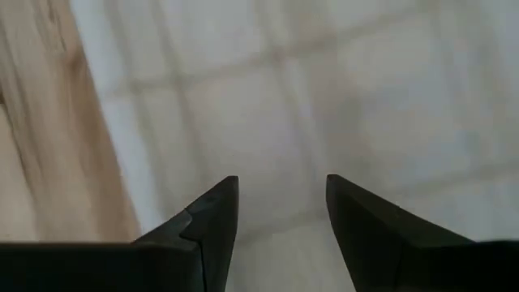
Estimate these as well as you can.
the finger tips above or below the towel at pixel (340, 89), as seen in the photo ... below
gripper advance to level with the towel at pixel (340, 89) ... 3.4 centimeters
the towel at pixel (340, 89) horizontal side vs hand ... right
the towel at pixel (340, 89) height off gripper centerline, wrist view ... 3.7 centimeters up
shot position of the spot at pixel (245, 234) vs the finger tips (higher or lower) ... lower
